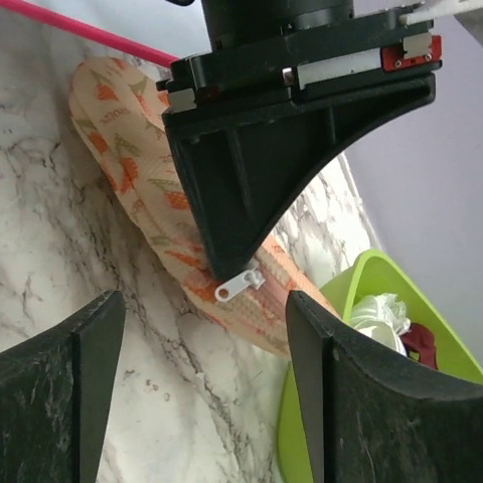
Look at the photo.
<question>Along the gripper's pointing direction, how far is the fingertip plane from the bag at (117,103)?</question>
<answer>I'd say 16.9 cm.</answer>
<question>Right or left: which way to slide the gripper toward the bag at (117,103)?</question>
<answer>Left!</answer>
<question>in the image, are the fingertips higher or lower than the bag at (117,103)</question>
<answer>In the image, the fingertips appear lower than the bag at (117,103).</answer>
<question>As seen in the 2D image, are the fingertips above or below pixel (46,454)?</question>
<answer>The fingertips appear above pixel (46,454) in the 2D image.</answer>
